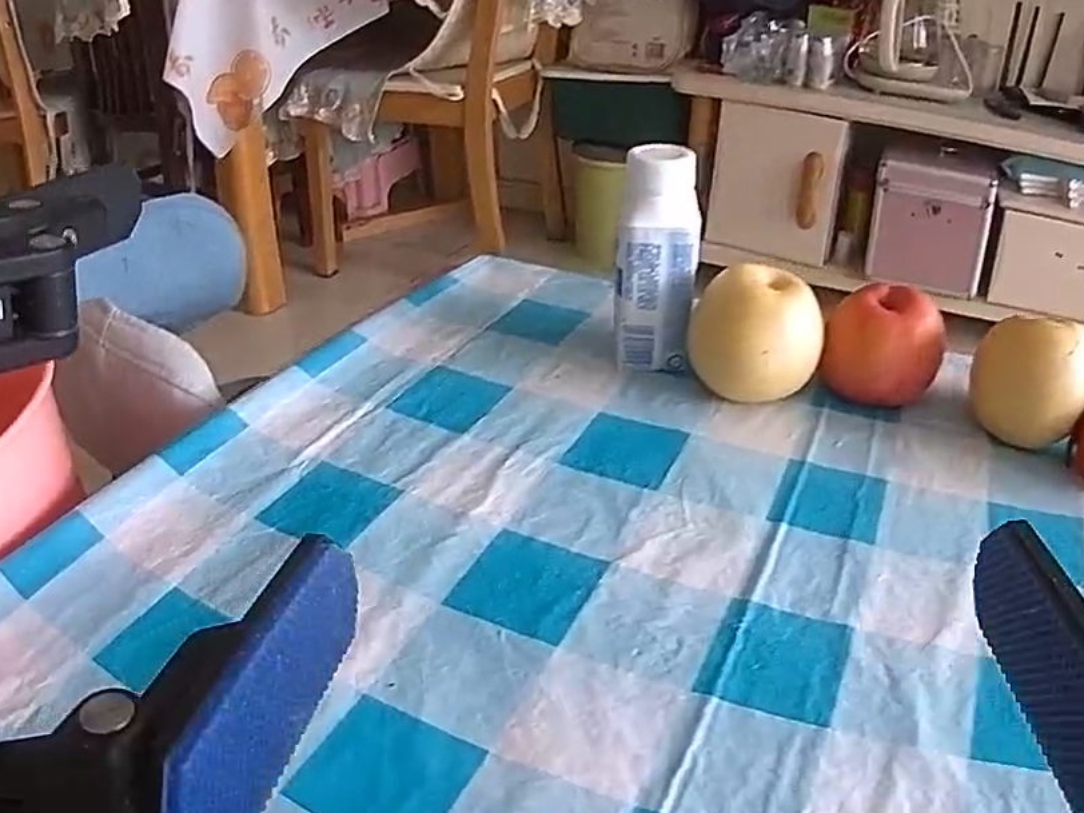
1. Test: the bottle width greater than 3 cm? (Y/N)
Y.
2. what length is the bottle
In cm, please.
13.9 cm.
3. How far does the red apple lie from the point of view of this shot, in cm?
45.6 cm.
